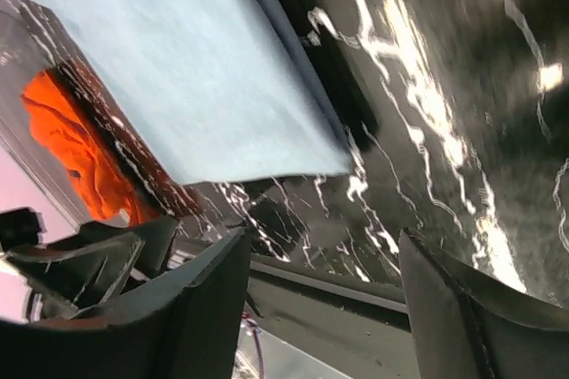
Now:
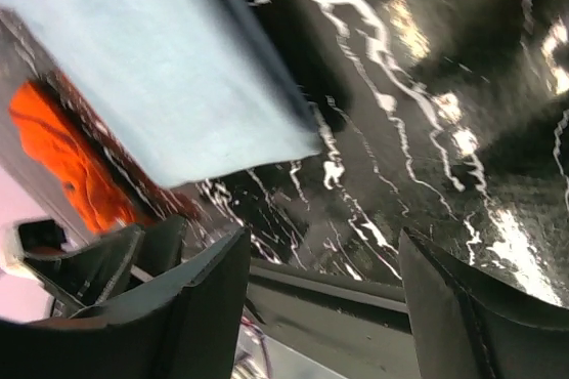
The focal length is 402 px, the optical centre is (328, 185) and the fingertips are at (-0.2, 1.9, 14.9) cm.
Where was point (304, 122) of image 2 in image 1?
[339, 143]
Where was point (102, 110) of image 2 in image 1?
[128, 107]
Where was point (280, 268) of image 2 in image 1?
[288, 266]
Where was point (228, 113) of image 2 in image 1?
[268, 129]
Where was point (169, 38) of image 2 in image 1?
[221, 60]
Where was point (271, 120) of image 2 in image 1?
[310, 139]
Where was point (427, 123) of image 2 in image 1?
[449, 155]
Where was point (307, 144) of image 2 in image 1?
[339, 162]
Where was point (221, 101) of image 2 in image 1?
[263, 118]
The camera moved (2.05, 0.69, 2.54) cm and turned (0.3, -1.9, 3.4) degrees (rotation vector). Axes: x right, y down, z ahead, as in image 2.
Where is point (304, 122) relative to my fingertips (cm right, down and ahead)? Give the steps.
Match in image 1: (339, 143)
Lens distortion: small
Corrected for the turn = (339, 143) rotated by (-0.3, 1.9, -3.4) degrees = (350, 144)
Shift in x = 350 - 304 = 46 px
Pixels from centre = 350 - 328 = 22 px
Depth = (focal length × move right - pixels from centre × move ahead) / shift = (402 × 2.05 - 22 × 2.54) / 46 = (824.1 - 55.88) / 46 = 768.22 / 46 = 16.7 cm
Right of the camera = (x - centre x) × depth / focal length = (304 - 328) × 16.7 / 402 = -1.0 cm
Down from the camera = (y - centre y) × depth / focal length = (122 - 185) × 16.7 / 402 = -2.6 cm
Offset = (right, down, depth) - fingertips = (-1.0, -2.6, 16.7) - (-0.2, 1.9, 14.9) = (-0.8, -4.5, 1.8) cm
Between the fingers? no
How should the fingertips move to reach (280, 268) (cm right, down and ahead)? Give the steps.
Match in image 1: (288, 266)
Lens distortion: small
Corrected for the turn = (288, 266) rotated by (-0.3, 1.9, -3.4) degrees = (306, 270)
Shift in x = 306 - 280 = 26 px
Pixels from centre = 306 - 328 = -22 px
Depth = (focal length × move right - pixels from centre × move ahead) / shift = (402 × 2.05 - (-22) × 2.54) / 26 = (824.1 - (-55.88)) / 26 = 879.98 / 26 = 33.8 cm
Right of the camera = (x - centre x) × depth / focal length = (280 - 328) × 33.8 / 402 = -4.0 cm
Down from the camera = (y - centre y) × depth / focal length = (268 - 185) × 33.8 / 402 = 7.0 cm
Offset = (right, down, depth) - fingertips = (-4.0, 7.0, 33.8) - (-0.2, 1.9, 14.9) = (-3.8, 5.1, 18.9) cm
Between the fingers? no
